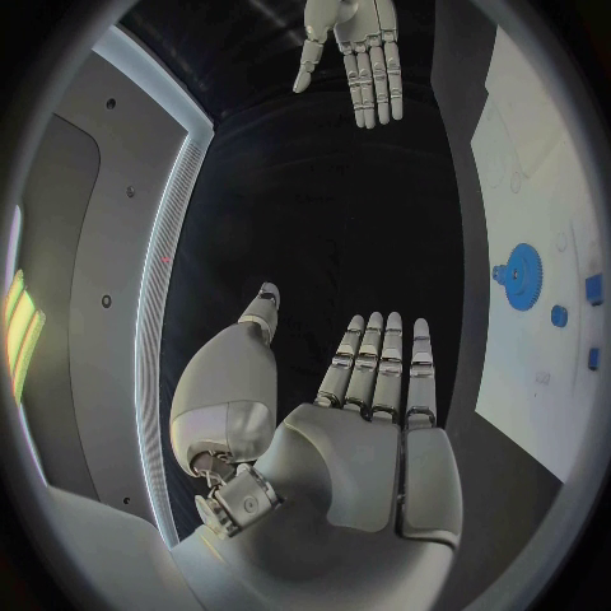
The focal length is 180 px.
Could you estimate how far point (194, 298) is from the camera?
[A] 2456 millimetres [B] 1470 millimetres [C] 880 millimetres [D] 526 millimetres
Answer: C
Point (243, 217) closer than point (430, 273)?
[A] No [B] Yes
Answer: A
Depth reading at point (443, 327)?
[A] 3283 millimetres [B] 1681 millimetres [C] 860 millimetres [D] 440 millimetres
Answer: D
